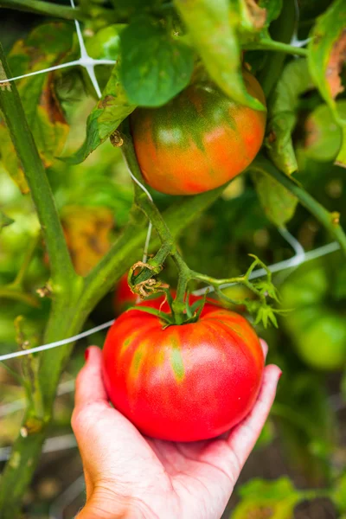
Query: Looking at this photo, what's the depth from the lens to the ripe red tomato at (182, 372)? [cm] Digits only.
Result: 44.2
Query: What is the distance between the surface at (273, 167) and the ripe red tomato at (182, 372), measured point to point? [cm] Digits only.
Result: 14.9
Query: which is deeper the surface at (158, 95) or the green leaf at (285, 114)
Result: green leaf at (285, 114)
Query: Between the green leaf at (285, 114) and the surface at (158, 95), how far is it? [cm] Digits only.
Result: 14.8
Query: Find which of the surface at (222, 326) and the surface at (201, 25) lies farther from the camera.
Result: surface at (222, 326)
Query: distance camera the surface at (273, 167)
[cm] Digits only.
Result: 49.0
